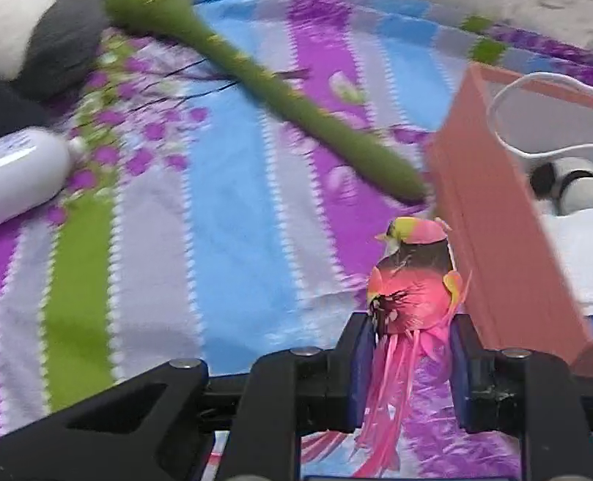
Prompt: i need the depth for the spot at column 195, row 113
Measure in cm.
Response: Measured from the camera, the spot at column 195, row 113 is 51.8 cm away.

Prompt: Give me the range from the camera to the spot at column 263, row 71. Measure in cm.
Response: In camera coordinates, the spot at column 263, row 71 has a depth of 53.7 cm.

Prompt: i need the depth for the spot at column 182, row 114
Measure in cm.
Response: Along the camera's viewing axis, the spot at column 182, row 114 is 51.1 cm out.

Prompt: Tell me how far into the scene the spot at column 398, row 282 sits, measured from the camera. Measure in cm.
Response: Relative to the camera, the spot at column 398, row 282 sits at a depth of 15.6 cm.

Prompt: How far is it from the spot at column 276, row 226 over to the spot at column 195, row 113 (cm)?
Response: The vector from the spot at column 276, row 226 to the spot at column 195, row 113 has a length of 15.9 cm.

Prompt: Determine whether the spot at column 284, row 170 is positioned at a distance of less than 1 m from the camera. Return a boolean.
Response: true

